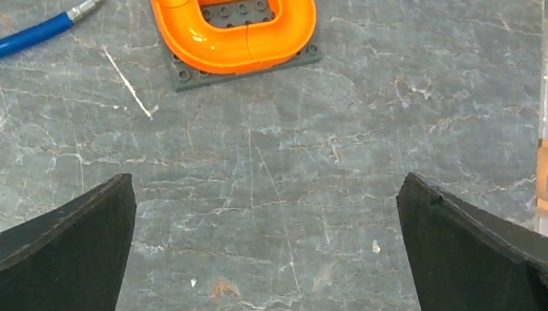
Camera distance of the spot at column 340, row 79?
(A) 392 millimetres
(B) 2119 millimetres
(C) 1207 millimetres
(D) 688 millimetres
A
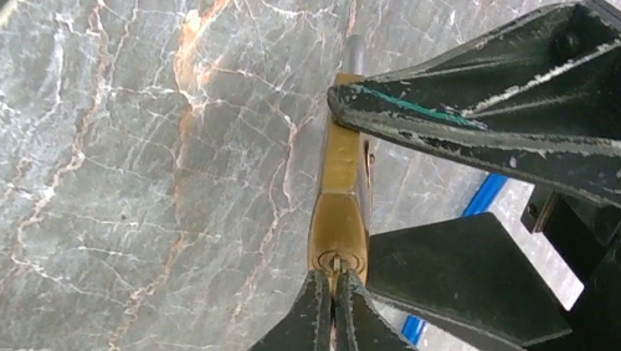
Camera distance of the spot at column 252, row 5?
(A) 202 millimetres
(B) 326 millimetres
A
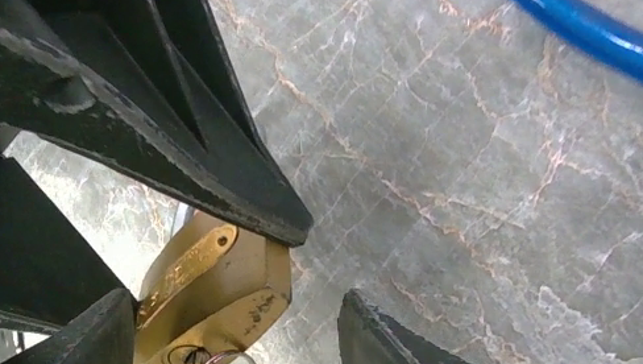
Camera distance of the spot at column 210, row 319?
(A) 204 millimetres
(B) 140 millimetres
B
